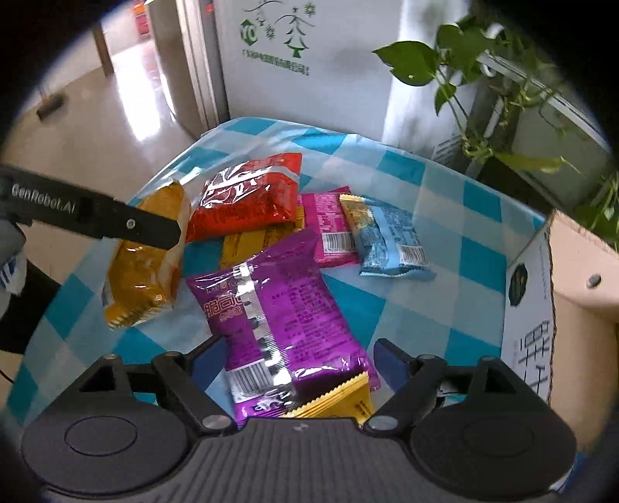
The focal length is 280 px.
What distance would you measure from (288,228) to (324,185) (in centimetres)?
9.9

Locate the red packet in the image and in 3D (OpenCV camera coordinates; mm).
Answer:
[248,197], at (-40, -50, 212)

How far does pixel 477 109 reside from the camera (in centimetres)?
41.3

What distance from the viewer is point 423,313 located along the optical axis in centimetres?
20.5

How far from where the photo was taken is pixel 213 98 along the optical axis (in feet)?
2.235

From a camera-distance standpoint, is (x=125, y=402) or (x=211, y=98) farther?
(x=211, y=98)

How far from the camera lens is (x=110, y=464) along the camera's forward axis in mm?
34

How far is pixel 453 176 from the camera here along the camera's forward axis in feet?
1.056

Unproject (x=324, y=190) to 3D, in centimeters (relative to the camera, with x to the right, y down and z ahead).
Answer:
(2.4, -7.5, 28.7)

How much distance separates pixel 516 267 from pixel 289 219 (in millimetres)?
202

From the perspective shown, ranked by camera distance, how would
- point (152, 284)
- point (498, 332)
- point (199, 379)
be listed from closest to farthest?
point (199, 379) → point (152, 284) → point (498, 332)

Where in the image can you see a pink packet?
(329,228)

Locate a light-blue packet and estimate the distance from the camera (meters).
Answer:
(391, 240), 0.216 meters

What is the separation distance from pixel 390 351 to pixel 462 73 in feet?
1.263

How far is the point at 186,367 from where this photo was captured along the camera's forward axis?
88 mm

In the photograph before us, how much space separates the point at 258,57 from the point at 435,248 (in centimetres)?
46.9

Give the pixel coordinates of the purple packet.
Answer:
(279, 302)

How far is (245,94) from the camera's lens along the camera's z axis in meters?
0.569

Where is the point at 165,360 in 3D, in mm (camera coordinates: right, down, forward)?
(-44, 32, 83)

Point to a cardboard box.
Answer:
[573, 279]

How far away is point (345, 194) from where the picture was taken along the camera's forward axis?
24.7 cm

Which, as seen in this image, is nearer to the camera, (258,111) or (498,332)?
(498,332)
